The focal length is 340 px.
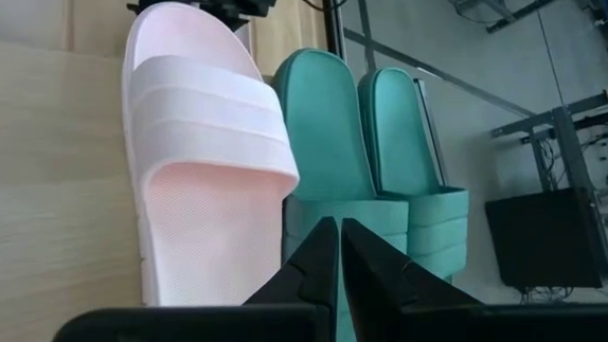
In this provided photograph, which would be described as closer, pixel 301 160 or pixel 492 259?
pixel 301 160

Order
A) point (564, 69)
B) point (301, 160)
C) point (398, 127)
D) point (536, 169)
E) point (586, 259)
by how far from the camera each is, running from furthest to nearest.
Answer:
point (564, 69) > point (536, 169) > point (586, 259) > point (398, 127) > point (301, 160)

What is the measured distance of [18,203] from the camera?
17.9 cm

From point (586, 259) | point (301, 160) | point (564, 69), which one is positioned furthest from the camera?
point (564, 69)

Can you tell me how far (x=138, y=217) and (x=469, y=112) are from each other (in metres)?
2.88

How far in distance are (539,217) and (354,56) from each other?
1600mm

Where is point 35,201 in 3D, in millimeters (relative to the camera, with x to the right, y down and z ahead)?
(-140, 16, 183)

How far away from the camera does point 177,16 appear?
231 mm

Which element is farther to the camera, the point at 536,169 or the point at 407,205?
the point at 536,169

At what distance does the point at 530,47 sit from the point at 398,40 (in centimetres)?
249.0

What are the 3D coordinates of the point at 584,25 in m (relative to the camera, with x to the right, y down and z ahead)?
(3.815, -1.975, 4.585)

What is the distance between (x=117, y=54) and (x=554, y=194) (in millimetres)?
2568

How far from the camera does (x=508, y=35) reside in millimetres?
3540

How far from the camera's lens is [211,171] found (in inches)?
8.19

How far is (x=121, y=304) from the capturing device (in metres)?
0.20

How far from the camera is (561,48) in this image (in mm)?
3927

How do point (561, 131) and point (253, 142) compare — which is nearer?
point (253, 142)

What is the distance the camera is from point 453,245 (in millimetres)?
300

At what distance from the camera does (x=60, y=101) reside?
0.20 metres

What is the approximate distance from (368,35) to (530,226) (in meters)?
1.64

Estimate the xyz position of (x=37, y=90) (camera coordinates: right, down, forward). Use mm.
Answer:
(-148, -45, 195)

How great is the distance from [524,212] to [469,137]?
25.91 inches

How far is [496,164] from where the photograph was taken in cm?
274.4
